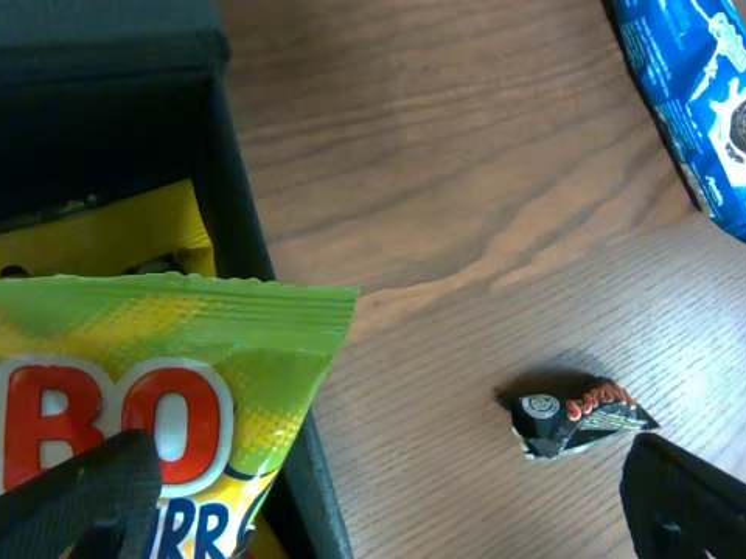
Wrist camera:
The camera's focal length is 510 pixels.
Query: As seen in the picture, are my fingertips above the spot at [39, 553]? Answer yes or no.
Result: Yes
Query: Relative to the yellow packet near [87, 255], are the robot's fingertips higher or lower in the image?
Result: Lower
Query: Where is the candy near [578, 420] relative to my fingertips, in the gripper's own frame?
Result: Right 86 mm, down 81 mm, forward 102 mm
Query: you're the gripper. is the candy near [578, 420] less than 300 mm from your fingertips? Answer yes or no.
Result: Yes
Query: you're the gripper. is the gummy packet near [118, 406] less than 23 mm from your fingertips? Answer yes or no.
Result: No
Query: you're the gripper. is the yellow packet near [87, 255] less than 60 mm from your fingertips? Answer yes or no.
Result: No
